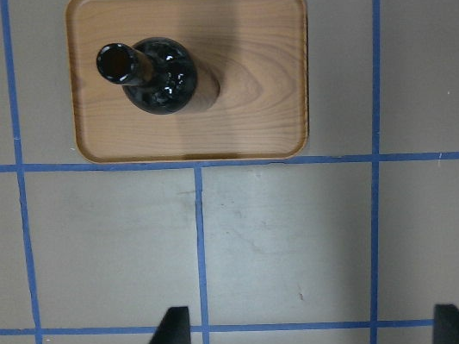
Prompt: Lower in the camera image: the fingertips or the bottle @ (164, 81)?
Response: In the camera image, the fingertips appear lower than the bottle @ (164, 81).

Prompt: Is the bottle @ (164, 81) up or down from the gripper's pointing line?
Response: You'd move up.

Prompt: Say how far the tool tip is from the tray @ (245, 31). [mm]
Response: About 432 mm from the tray @ (245, 31).

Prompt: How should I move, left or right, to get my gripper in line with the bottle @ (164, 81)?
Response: Going by the photo, left.

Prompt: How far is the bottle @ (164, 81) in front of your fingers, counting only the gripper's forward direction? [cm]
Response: It's 20.3 cm.

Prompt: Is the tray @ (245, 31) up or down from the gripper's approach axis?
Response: Go up.

